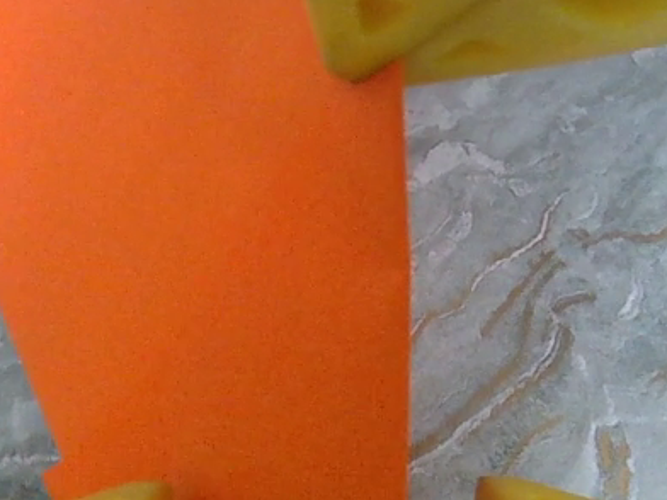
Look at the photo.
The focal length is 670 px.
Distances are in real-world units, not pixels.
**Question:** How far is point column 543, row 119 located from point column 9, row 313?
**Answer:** Looks like 12.7 cm.

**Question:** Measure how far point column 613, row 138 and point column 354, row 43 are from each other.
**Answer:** They're about 10.0 cm apart.

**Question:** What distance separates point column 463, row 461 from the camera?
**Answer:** 12.4 cm or so.

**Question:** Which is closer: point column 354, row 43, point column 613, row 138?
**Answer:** Point column 354, row 43 is the nearer one.

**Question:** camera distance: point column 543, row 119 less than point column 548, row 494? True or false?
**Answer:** false

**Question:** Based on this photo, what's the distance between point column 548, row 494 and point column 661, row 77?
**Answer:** Roughly 10.4 cm in a straight line.

